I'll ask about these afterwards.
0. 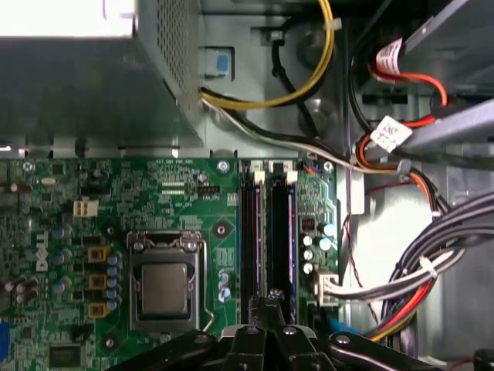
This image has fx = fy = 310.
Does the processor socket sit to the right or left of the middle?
left
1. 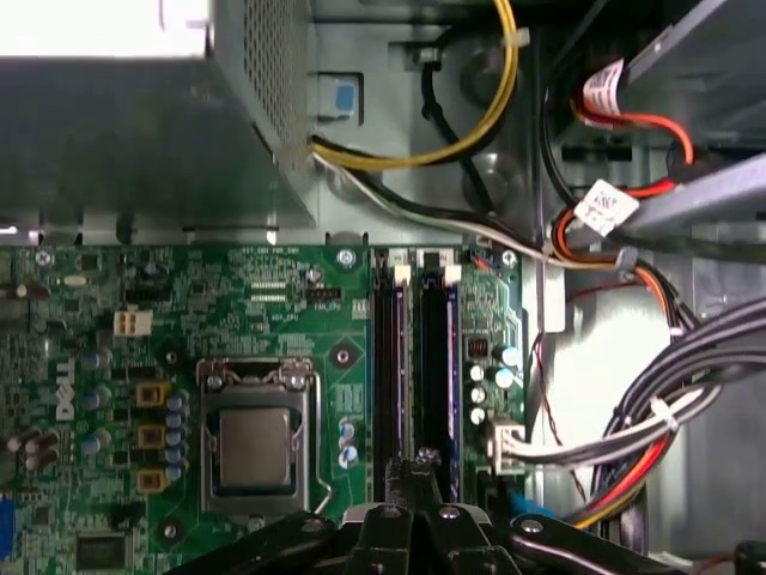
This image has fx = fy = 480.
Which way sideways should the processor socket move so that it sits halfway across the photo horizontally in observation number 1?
right
